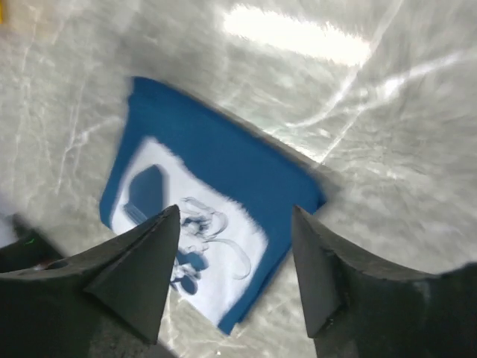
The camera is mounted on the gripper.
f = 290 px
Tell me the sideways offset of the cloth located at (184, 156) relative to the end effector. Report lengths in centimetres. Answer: Something like 5.6 centimetres to the left.
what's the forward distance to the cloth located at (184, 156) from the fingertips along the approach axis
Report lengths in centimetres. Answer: The cloth located at (184, 156) is 12.3 centimetres ahead.
